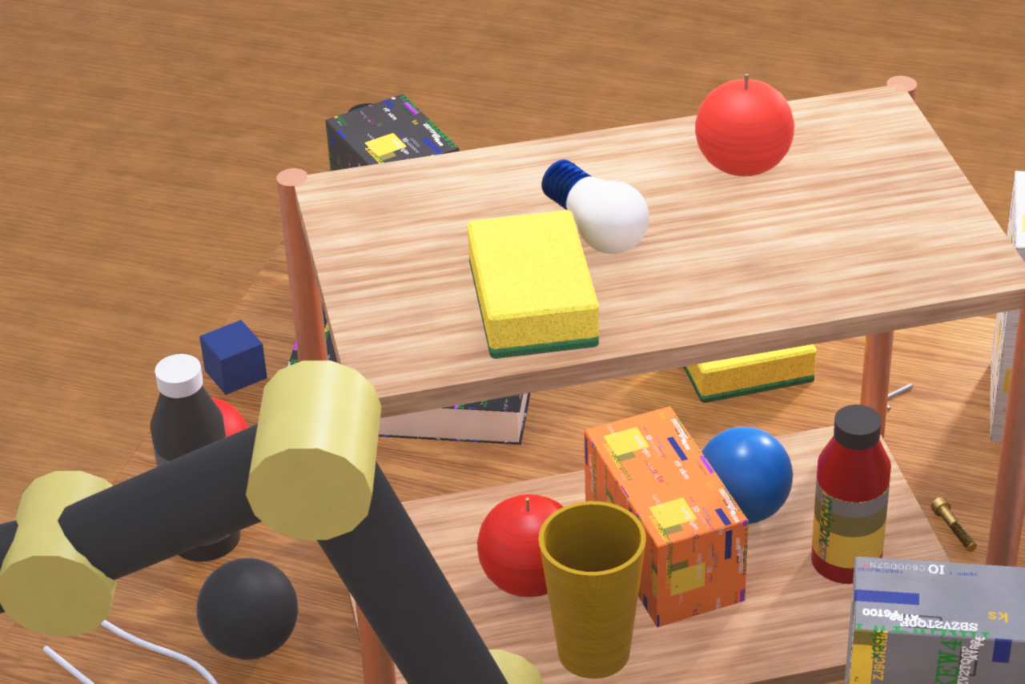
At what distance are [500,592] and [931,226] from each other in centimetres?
39.1

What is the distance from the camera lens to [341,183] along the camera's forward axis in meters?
1.379

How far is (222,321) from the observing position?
3.088 meters

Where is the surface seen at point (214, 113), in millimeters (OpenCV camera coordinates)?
(-469, -360, 3507)

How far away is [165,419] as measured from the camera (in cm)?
148.3

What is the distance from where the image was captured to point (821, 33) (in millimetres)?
3634

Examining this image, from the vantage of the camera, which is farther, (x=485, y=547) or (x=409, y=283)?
(x=485, y=547)

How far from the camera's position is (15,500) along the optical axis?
2.815 metres

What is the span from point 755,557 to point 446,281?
1.151ft

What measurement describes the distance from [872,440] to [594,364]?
27.3 centimetres

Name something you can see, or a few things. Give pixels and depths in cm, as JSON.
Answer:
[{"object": "block", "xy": [233, 357], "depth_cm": 167.7}, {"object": "cup", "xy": [592, 597], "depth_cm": 137.8}]

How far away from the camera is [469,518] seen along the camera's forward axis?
1556mm

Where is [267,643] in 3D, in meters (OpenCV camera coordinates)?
(-0.159, 0.196, 1.447)

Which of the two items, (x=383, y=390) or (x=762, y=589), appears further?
(x=762, y=589)

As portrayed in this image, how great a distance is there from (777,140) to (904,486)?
339mm

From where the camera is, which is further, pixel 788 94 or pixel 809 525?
pixel 788 94

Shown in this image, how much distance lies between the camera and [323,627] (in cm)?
149.9

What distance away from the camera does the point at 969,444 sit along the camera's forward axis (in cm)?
162.2
